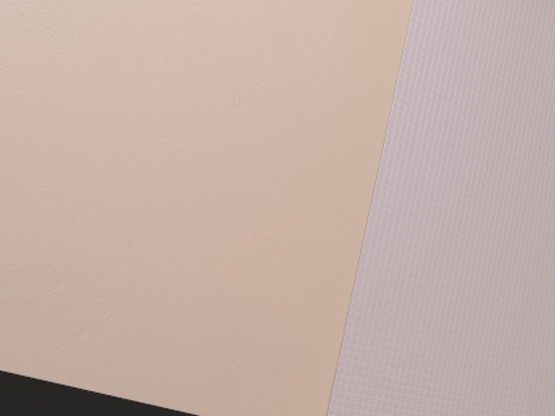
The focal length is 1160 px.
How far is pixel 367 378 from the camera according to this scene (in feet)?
8.68

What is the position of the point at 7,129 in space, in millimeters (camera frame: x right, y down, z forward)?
(-466, -136, 2029)

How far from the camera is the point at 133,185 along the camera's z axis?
2.21 m

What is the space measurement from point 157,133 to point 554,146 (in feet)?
4.32

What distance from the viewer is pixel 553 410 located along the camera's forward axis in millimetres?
3135

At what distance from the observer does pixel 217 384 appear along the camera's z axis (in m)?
2.36

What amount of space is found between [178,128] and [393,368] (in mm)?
826

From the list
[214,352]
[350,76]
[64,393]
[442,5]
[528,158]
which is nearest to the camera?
[64,393]

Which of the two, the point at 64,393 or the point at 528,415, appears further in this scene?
the point at 528,415

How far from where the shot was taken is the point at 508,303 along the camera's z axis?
9.81 feet

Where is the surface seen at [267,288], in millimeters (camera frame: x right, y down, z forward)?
(-21, 169, 2435)

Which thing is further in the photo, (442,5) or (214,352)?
(442,5)

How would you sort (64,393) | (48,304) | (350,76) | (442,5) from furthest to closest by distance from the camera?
(442,5), (350,76), (48,304), (64,393)

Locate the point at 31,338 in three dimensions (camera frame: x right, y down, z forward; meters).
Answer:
(-0.43, 0.23, 2.07)

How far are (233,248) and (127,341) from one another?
0.30 m

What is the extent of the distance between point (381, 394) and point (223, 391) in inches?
18.5

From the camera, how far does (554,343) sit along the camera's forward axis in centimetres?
313

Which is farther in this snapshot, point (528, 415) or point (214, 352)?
point (528, 415)

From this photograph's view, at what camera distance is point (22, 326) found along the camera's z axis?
2060 millimetres

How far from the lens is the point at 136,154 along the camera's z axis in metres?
2.21

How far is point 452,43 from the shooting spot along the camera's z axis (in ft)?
9.27

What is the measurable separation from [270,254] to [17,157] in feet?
2.03

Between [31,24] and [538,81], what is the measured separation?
151cm
